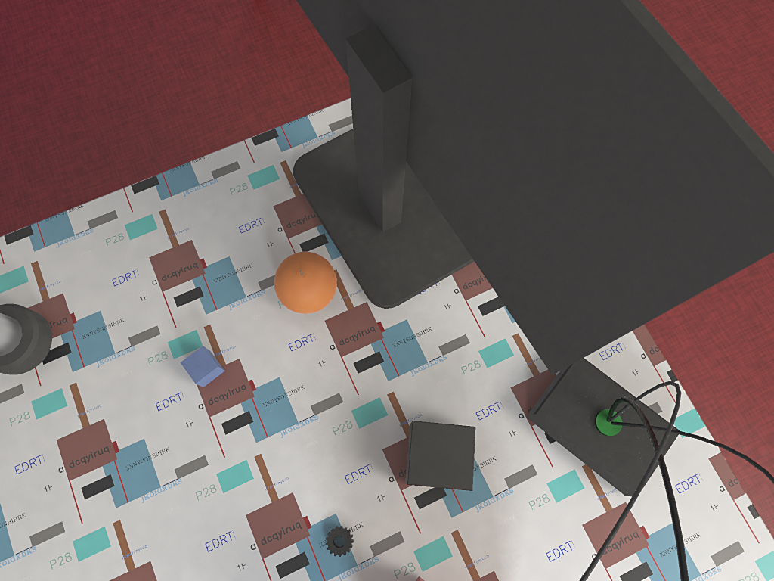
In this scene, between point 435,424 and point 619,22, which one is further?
point 435,424

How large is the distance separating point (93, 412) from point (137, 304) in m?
0.125

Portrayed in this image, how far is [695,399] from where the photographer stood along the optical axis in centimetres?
135.1

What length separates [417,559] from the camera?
0.608 meters

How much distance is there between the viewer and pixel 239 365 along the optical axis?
663 mm

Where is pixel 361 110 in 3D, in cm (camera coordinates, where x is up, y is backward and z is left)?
(15.4, -51.3, 2.2)

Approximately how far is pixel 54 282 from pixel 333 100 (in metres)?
1.031

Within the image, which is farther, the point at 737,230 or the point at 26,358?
the point at 26,358

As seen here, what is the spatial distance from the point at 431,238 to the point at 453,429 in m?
0.223

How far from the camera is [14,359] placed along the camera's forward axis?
24.70 inches

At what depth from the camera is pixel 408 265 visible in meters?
0.687

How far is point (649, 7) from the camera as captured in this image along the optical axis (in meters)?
1.656

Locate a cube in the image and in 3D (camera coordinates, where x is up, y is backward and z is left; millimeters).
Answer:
[202,366], at (-80, -633, 194)

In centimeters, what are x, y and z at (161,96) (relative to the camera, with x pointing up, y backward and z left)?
(50.5, -156.4, 58.7)

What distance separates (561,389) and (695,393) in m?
0.904

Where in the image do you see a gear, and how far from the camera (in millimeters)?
[334, 546], 599 millimeters

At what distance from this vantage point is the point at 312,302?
0.634 m

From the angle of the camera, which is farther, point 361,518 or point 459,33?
point 361,518

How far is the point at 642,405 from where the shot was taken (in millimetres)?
618
